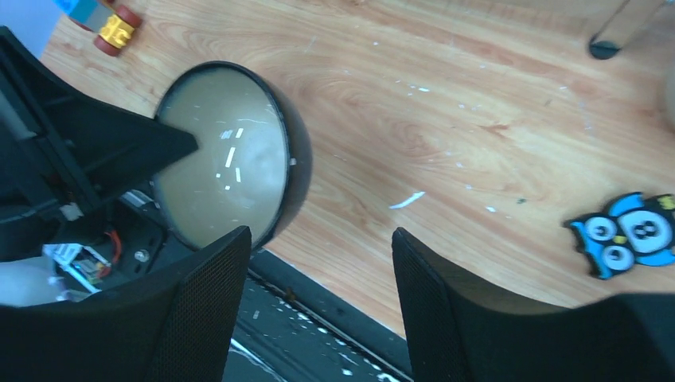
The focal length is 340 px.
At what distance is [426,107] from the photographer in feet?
1.05

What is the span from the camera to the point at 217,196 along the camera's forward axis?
0.26 m

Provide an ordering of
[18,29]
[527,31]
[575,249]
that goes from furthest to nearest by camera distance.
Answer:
[18,29] > [527,31] > [575,249]

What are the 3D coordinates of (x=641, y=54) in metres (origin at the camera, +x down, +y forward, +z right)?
(-0.109, 0.275, 0.248)

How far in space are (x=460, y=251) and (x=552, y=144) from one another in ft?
0.39

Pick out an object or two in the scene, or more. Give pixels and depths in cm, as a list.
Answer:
- owl toy (628,235): 24.8 cm
- bowl (226,159): 26.2 cm

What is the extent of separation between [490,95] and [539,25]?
0.07 m

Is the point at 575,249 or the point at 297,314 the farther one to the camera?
the point at 297,314

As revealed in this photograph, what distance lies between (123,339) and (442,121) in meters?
0.30

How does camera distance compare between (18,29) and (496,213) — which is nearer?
(496,213)

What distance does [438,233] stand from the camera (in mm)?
304

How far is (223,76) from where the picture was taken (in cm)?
22.2

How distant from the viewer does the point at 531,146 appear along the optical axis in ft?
0.95

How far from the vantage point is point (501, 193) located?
0.29 m

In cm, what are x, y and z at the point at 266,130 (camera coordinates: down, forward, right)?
(-4.2, 24.8, -4.9)

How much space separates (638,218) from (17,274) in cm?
67.4

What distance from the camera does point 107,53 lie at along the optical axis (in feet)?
1.40

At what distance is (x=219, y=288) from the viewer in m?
0.11
